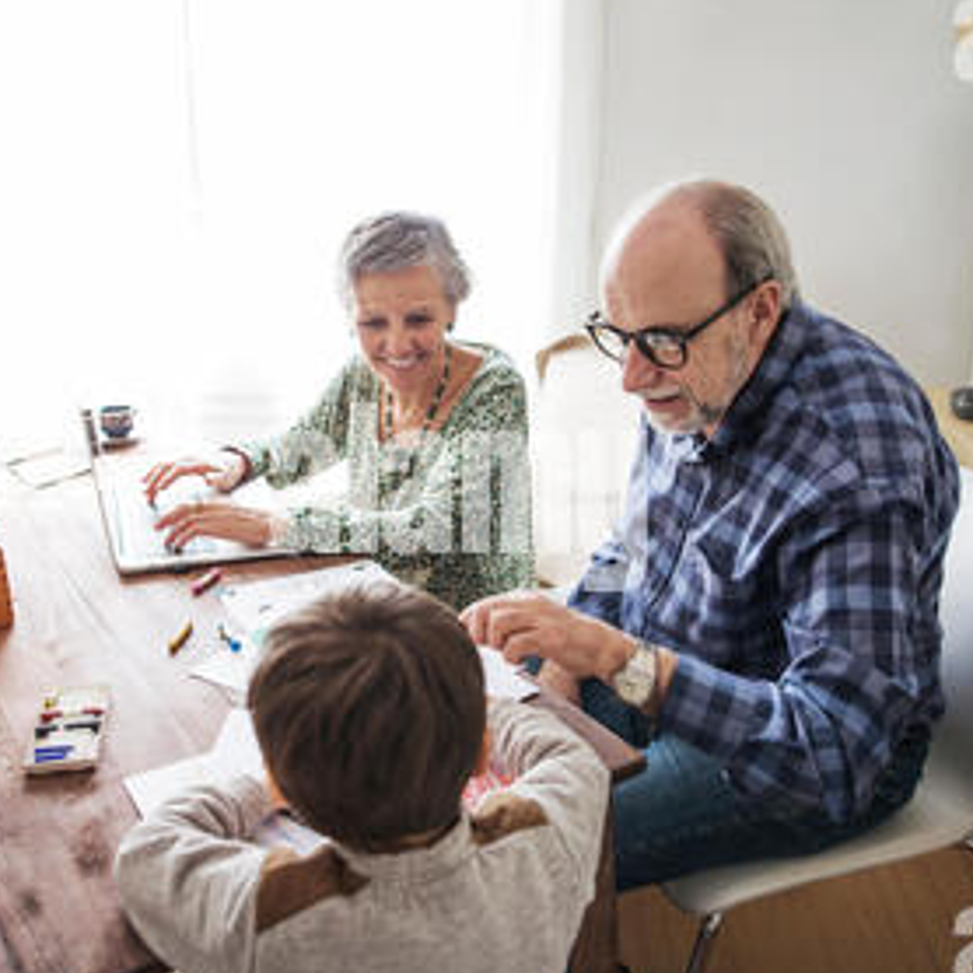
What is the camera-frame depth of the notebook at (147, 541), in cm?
164.3
